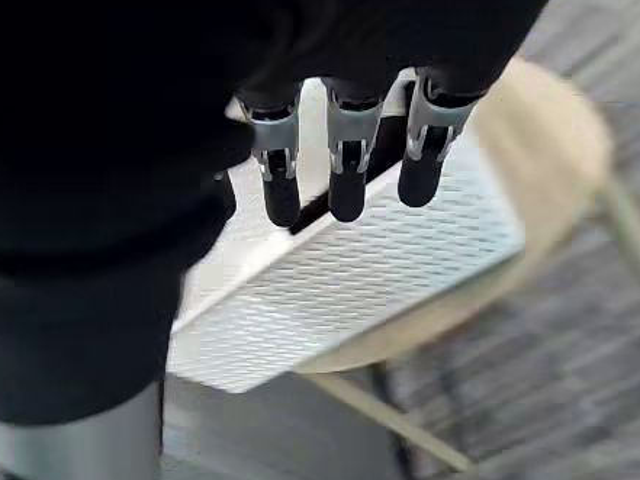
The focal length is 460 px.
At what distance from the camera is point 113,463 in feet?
0.433

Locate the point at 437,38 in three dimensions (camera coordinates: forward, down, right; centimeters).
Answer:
(9.2, -3.7, 2.1)

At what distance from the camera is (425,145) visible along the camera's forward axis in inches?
7.42

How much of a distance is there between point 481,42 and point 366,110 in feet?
0.278

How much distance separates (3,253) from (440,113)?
0.431ft

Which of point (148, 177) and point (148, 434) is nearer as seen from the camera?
point (148, 177)

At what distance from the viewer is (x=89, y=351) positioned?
10.3 centimetres

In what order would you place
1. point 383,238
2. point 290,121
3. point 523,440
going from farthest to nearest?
point 523,440 > point 383,238 > point 290,121

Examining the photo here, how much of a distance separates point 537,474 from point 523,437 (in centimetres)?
8.9

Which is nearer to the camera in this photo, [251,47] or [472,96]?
[251,47]

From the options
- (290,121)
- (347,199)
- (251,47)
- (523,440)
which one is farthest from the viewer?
(523,440)

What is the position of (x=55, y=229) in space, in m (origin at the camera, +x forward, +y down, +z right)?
(0.081, -0.002, -0.049)

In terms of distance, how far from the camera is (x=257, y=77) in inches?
3.23

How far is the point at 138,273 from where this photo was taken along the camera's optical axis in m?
0.095

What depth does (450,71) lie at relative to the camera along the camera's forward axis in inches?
4.47

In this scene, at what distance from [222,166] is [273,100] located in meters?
0.067

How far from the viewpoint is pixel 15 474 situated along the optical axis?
125 millimetres

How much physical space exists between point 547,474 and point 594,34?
1194mm

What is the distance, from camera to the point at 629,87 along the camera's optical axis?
1.320 metres

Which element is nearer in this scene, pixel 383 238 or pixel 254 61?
pixel 254 61

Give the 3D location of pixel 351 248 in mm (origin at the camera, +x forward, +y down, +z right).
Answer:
(407, 8, 27)

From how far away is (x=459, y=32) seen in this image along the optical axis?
92 mm

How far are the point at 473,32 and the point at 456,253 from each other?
13.17 inches
